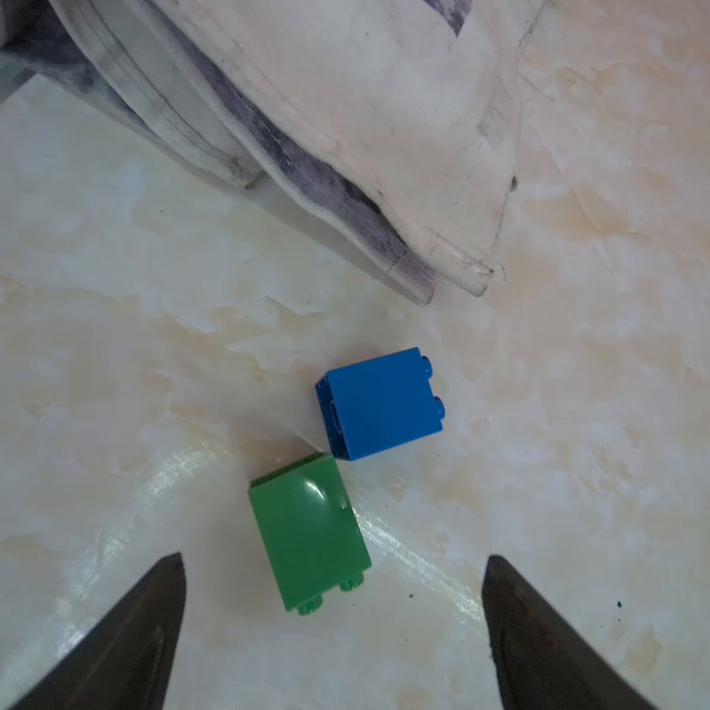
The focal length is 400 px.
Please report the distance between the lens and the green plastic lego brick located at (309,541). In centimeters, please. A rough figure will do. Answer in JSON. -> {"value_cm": 14}
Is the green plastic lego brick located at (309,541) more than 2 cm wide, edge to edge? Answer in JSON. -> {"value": true}
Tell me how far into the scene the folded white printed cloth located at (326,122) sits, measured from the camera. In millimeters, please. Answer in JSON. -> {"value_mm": 150}
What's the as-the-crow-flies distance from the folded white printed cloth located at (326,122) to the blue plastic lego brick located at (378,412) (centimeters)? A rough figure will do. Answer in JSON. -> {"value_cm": 10}
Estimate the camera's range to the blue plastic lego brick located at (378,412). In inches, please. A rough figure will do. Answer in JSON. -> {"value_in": 6}
